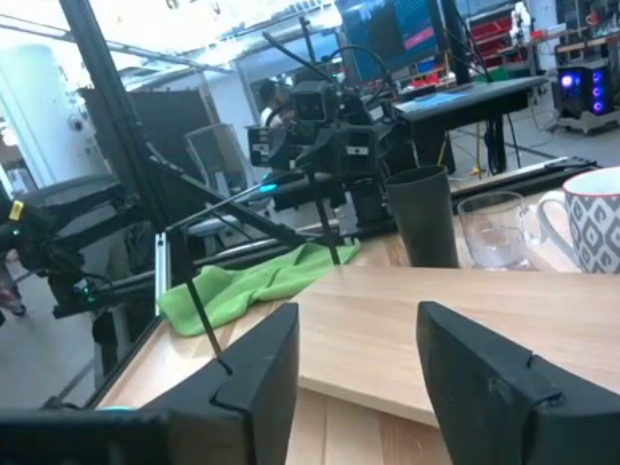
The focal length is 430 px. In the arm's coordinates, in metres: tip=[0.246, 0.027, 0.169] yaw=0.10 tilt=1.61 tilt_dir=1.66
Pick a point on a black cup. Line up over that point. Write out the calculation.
Black cup: pixel (417, 187)
Going straight down, the gripper lands: below the image
Offset right in the image ≈ 0.093 m
Offset up in the image ≈ 0.403 m
Image right, in the arm's axes = (cos(yaw), sin(yaw)) = (cos(0.10), sin(0.10)) = (0.995, 0.100)
Image up, in the arm's axes = (-sin(yaw), cos(yaw)) = (-0.100, 0.995)
Move = offset right × image right + offset up × image up = 0.093 × (0.995, 0.100) + 0.403 × (-0.100, 0.995) = (0.052, 0.410) m
Goal = tip + move = (0.246, 0.027) + (0.052, 0.410) = (0.298, 0.437) m
Distance to move = √(0.052² + 0.410²) = 0.413 m
Lined up before moving (within 0.02 m)? 0.413 ≥ 0.02, so no
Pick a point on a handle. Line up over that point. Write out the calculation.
Handle: pixel (553, 195)
Going straight down, the gripper lands: below the image
Offset right in the image ≈ 0.212 m
Offset up in the image ≈ 0.329 m
Image right, in the arm's axes = (cos(yaw), sin(yaw)) = (cos(0.10), sin(0.10)) = (0.995, 0.100)
Image up, in the arm's axes = (-sin(yaw), cos(yaw)) = (-0.100, 0.995)
Move = offset right × image right + offset up × image up = 0.212 × (0.995, 0.100) + 0.329 × (-0.100, 0.995) = (0.178, 0.349) m
Goal = tip + move = (0.246, 0.027) + (0.178, 0.349) = (0.424, 0.376) m
Distance to move = √(0.178² + 0.349²) = 0.392 m
Lined up before moving (within 0.02 m)? 0.392 ≥ 0.02, so no
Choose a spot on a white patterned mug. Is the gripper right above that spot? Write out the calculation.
White patterned mug: pixel (616, 199)
Going straight down, the gripper lands: below the image
Offset right in the image ≈ 0.229 m
Offset up in the image ≈ 0.258 m
Image right, in the arm's axes = (cos(yaw), sin(yaw)) = (cos(0.10), sin(0.10)) = (0.995, 0.100)
Image up, in the arm's axes = (-sin(yaw), cos(yaw)) = (-0.100, 0.995)
Move = offset right × image right + offset up × image up = 0.229 × (0.995, 0.100) + 0.258 × (-0.100, 0.995) = (0.202, 0.280) m
Goal = tip + move = (0.246, 0.027) + (0.202, 0.280) = (0.448, 0.307) m
Distance to move = √(0.202² + 0.280²) = 0.345 m
Lined up (within 0.02 m)? 0.345 ≥ 0.02, so no
